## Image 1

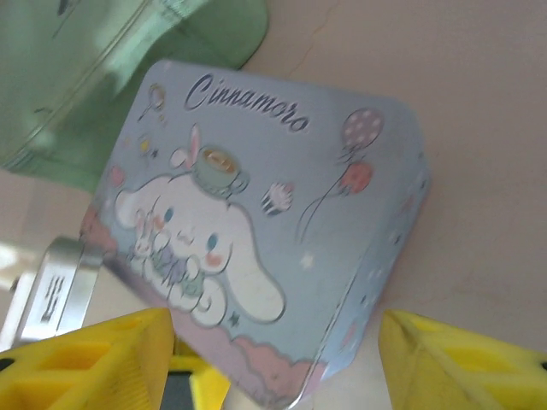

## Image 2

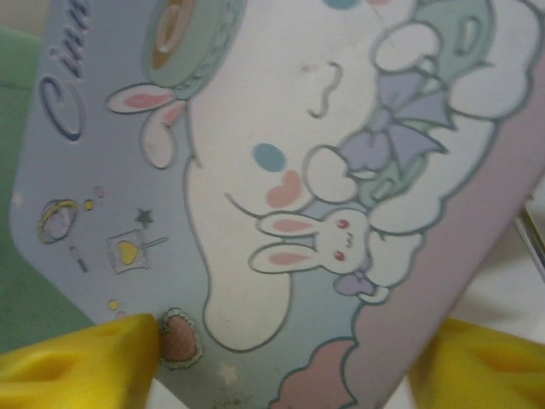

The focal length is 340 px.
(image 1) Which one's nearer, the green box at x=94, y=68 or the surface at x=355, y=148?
the surface at x=355, y=148

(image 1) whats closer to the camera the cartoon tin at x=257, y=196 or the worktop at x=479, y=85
the cartoon tin

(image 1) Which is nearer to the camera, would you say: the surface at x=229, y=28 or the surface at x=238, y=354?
the surface at x=238, y=354

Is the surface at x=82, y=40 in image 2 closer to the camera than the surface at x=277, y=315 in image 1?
yes

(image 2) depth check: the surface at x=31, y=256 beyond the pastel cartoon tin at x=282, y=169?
yes

